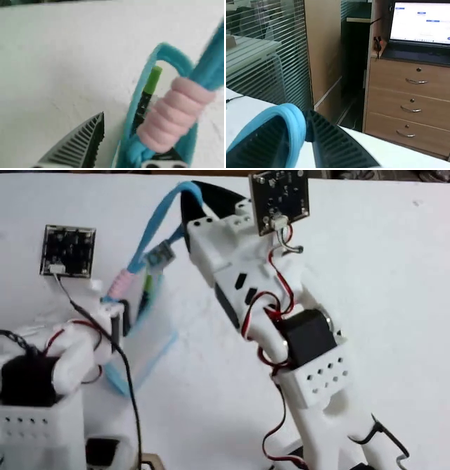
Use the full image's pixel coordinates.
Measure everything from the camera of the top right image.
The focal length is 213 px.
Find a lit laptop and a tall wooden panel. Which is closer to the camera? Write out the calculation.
Lit laptop: pixel (424, 28), depth ≈ 117.1 cm
Tall wooden panel: pixel (323, 43), depth ≈ 133.2 cm
Depths: 117.1 < 133.2
Closer to the camera: lit laptop
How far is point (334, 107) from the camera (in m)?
1.676
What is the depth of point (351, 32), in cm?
168.1
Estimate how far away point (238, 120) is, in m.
0.603
